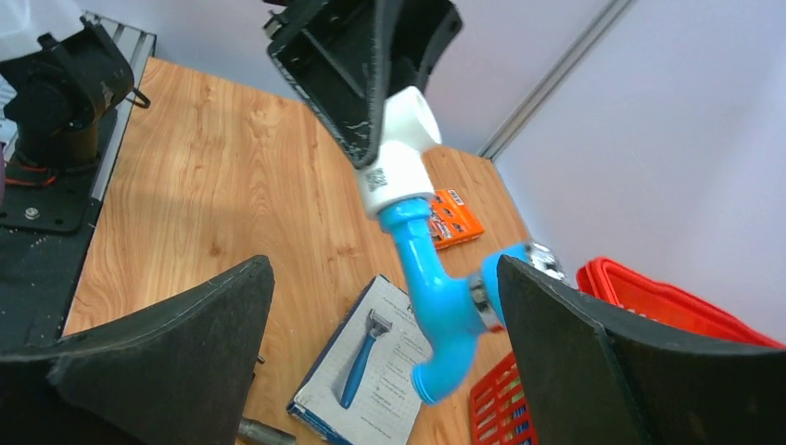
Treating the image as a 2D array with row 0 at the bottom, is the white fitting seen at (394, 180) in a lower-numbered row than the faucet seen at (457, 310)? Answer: no
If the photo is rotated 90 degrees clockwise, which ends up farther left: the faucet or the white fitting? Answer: the faucet
